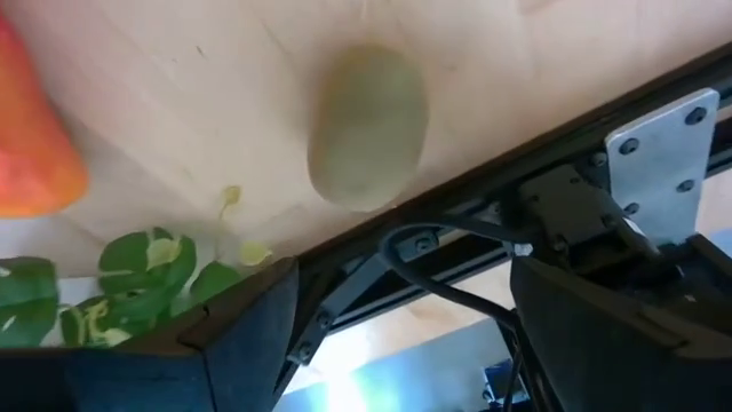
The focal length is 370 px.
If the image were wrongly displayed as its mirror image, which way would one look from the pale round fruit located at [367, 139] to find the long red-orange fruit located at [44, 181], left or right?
Right.
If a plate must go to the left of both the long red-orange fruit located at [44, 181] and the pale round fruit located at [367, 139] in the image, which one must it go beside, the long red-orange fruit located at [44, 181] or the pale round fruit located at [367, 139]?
The long red-orange fruit.
